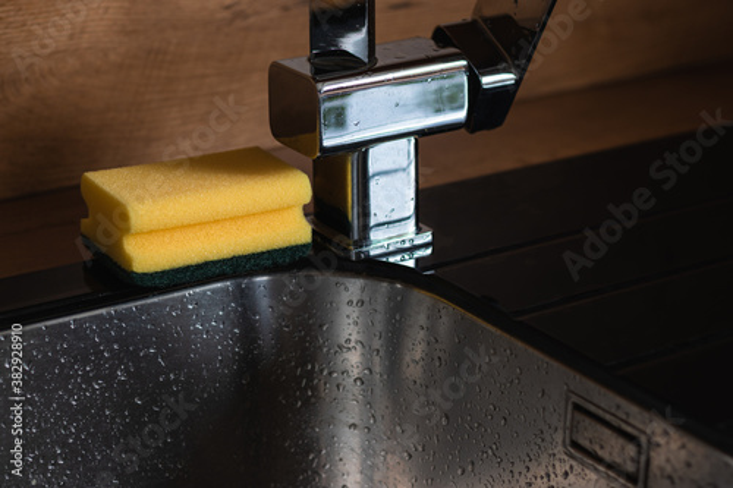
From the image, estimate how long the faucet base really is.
5.4 centimetres
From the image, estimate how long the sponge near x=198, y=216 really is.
9.9 centimetres
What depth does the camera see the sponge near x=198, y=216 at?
66.1 centimetres
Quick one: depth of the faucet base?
70.7 centimetres
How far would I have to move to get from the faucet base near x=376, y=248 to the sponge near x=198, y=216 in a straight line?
8.9 centimetres
